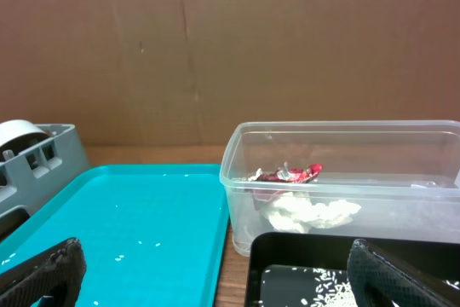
the black tray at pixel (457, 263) L/R of the jaws ... Right
range to the black tray ... 272mm
